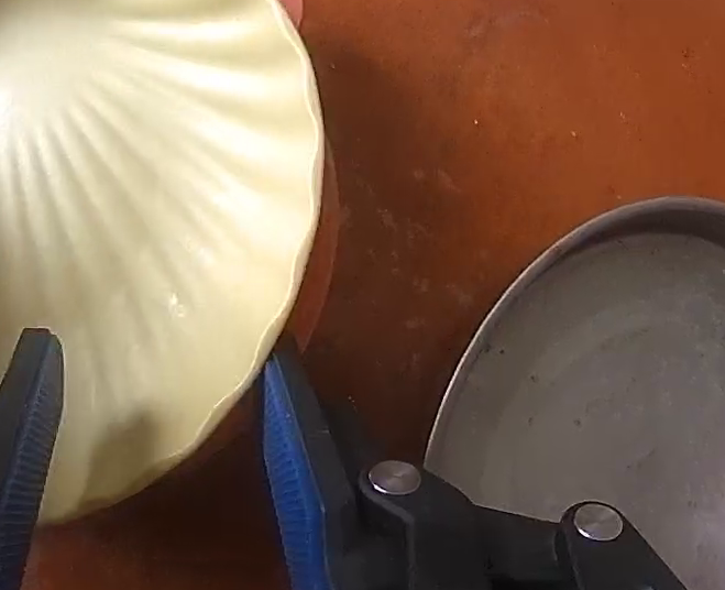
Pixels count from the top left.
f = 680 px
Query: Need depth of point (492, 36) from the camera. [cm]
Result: 18.0 centimeters
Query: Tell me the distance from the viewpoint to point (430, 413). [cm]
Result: 16.2 centimeters
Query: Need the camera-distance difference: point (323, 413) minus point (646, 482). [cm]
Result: -6.2 centimeters
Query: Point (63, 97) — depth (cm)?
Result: 13.7 centimeters
